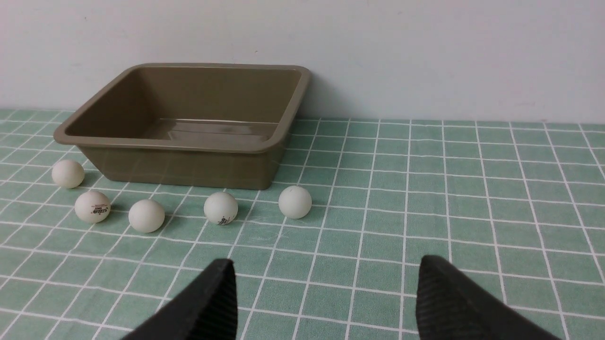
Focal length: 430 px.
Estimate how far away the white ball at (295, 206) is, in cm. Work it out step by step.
Actual span ≈ 3.9 cm
Edges: (295, 185), (295, 218)
Span in the image = 218 - 185 = 33 px
Depth = focal length * actual span / span in the image = 430 * 3.9 / 33 = 50.8 cm
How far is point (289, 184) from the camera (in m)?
0.579
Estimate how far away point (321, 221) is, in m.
0.518
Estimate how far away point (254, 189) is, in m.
0.572
